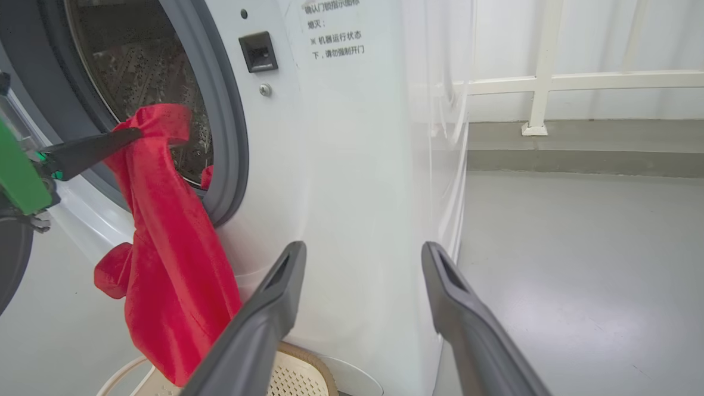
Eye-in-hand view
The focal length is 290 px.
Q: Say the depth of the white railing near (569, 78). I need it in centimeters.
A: Somewhere near 85.3 cm.
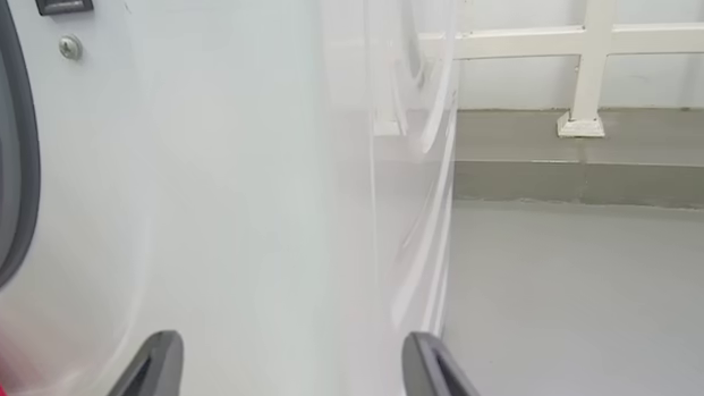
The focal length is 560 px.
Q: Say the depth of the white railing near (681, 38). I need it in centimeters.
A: Somewhere near 98.0 cm.
